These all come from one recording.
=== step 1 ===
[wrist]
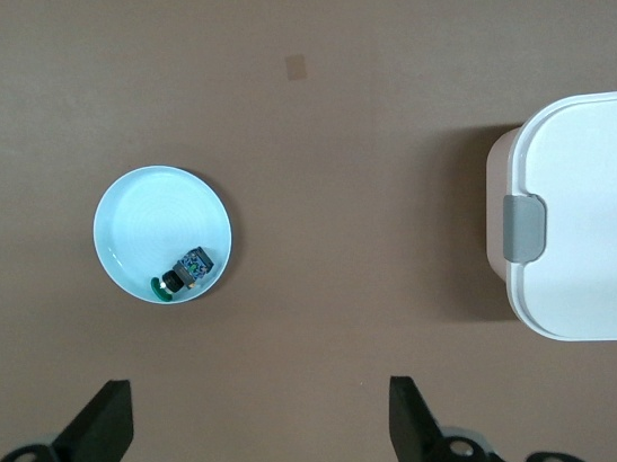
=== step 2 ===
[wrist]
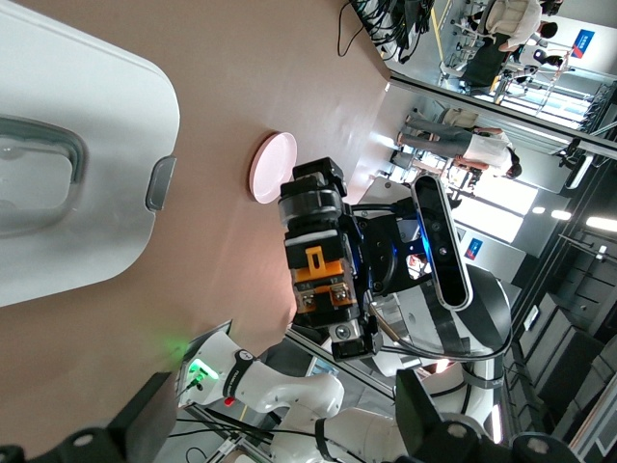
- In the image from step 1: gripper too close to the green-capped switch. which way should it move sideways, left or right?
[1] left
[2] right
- 2
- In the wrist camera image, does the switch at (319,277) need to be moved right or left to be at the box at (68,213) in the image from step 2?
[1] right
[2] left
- 2
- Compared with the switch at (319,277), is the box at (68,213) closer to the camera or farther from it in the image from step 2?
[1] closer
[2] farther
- 2
